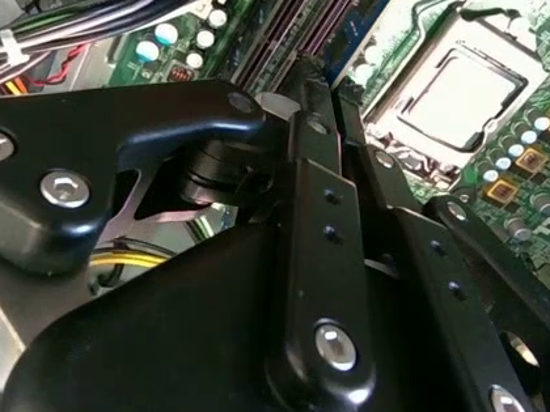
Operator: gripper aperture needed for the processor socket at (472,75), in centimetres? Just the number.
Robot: 5.5
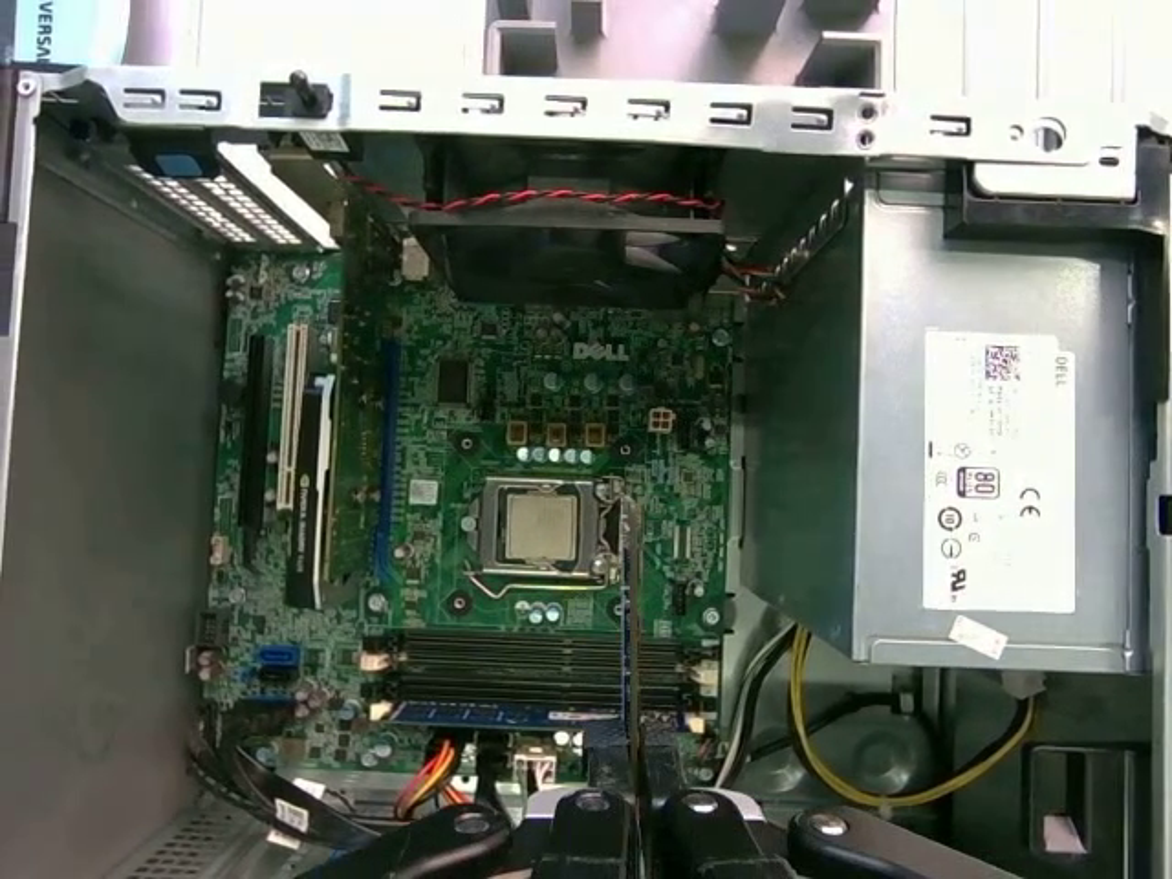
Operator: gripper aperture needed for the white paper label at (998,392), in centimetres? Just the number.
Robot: 4.2
